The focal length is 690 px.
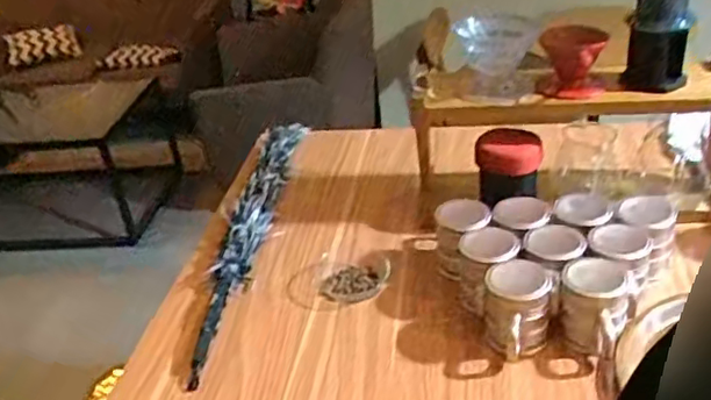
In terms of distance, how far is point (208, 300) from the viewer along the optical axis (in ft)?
3.05

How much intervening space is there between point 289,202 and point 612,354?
1.885 feet

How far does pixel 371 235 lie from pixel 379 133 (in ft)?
1.06

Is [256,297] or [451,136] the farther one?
[451,136]

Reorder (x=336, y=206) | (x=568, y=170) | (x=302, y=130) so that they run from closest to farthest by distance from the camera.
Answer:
(x=568, y=170), (x=336, y=206), (x=302, y=130)

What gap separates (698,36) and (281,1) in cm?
213.1

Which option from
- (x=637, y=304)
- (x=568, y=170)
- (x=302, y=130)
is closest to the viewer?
(x=637, y=304)

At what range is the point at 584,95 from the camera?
0.89 metres

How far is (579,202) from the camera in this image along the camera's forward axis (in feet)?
2.89

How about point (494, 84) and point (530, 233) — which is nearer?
point (530, 233)

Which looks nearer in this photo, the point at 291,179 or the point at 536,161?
the point at 536,161

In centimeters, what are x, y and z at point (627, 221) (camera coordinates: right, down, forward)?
(33.3, 2.6, 84.7)

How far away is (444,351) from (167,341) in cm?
36.0

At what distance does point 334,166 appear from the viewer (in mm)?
1262

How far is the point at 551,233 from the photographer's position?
2.761 ft

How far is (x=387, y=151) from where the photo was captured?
125.3 cm

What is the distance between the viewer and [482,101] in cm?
90.2

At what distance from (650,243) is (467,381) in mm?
276

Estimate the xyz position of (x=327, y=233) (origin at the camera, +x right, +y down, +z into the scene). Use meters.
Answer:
(-0.042, 0.049, 1.033)

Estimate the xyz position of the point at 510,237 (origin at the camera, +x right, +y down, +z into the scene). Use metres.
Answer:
(0.191, 0.046, 0.853)

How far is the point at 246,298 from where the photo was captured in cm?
93.6

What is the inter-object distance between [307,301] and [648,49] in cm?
53.9

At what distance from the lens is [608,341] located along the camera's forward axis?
2.472 ft
